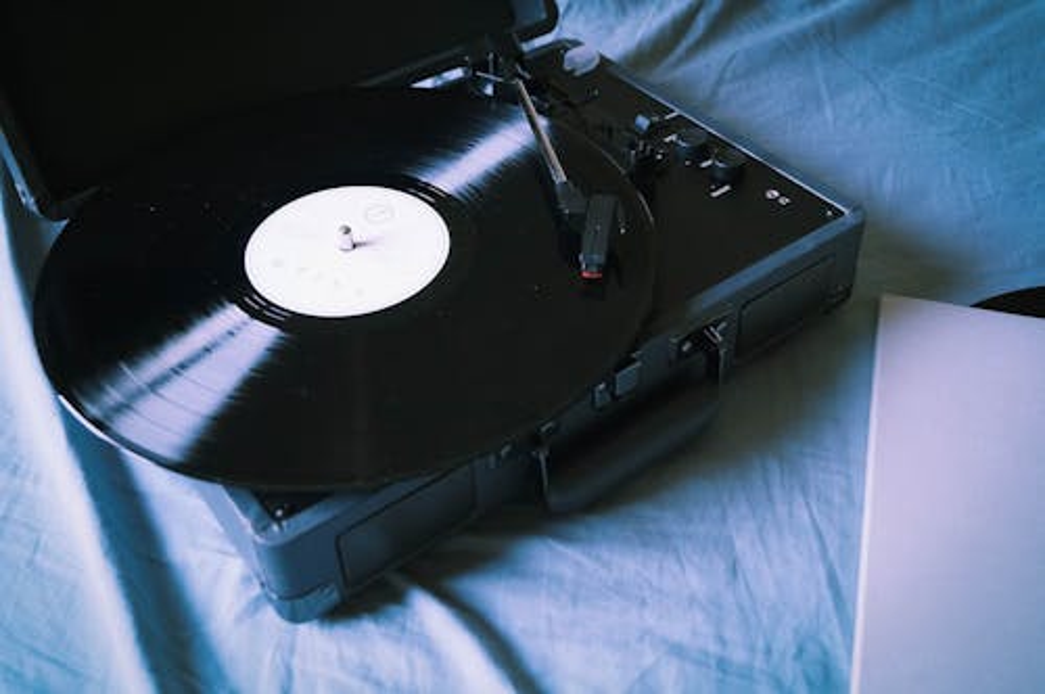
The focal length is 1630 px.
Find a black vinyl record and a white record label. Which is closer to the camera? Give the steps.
Black vinyl record: pixel (358, 371), depth ≈ 74.0 cm
White record label: pixel (347, 251), depth ≈ 82.3 cm
Depths: 74.0 < 82.3
Closer to the camera: black vinyl record
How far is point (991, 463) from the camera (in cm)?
79.1
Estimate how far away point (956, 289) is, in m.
0.932
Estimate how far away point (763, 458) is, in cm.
83.0
